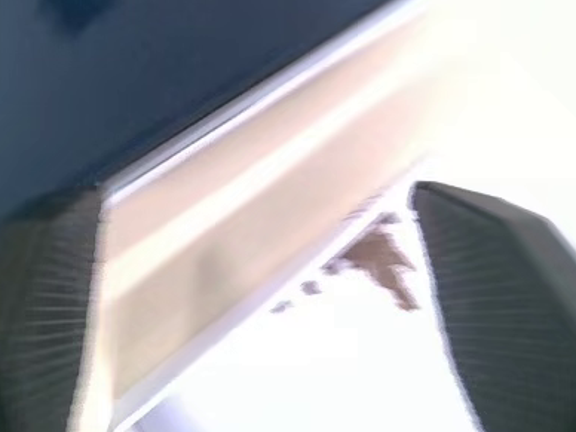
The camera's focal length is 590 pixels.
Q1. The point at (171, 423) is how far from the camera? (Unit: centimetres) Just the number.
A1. 15.6

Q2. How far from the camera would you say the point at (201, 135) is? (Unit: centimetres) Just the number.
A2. 16.0

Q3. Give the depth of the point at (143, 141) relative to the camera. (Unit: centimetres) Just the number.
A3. 15.1

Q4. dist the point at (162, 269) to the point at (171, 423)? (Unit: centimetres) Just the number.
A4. 4.0

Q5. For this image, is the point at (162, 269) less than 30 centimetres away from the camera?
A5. yes

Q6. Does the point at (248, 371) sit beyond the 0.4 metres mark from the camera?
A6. no

